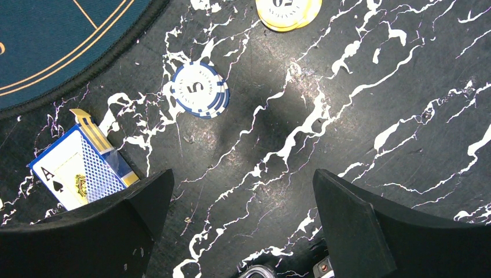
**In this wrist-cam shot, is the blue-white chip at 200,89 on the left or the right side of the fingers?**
left

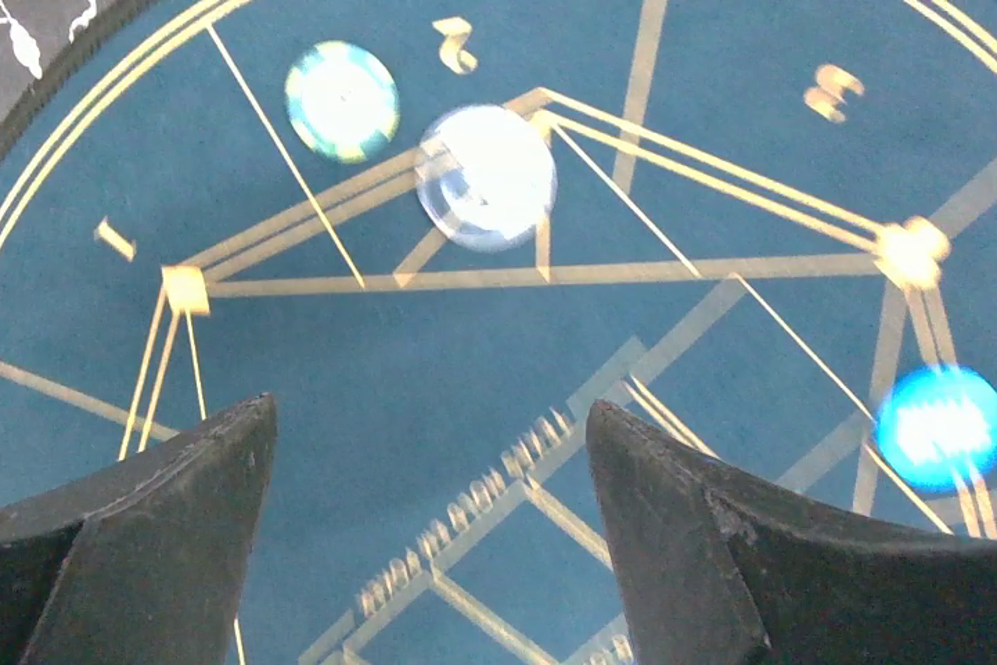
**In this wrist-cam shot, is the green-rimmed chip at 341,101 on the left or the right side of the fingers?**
left

